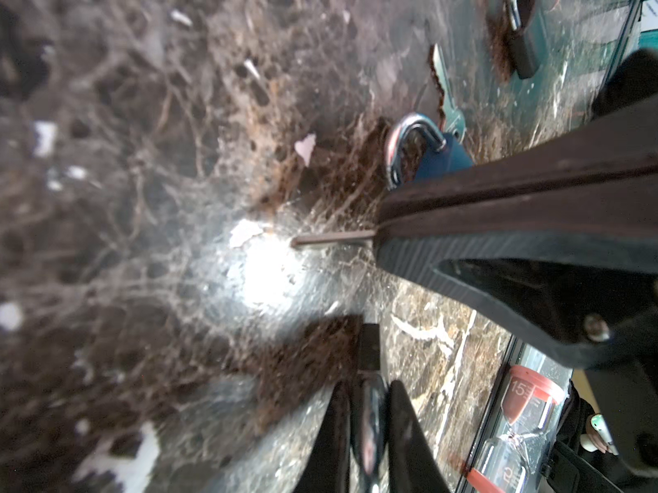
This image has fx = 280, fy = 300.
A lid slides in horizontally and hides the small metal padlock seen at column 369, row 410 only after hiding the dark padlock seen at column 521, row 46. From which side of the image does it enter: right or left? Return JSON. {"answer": "right"}
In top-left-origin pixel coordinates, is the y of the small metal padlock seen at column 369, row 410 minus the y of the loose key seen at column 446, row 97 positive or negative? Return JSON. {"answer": "positive"}
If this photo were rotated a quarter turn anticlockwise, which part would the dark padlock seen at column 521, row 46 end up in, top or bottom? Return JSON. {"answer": "top"}
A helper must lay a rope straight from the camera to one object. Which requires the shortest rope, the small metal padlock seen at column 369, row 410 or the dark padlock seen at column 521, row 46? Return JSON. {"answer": "the small metal padlock"}
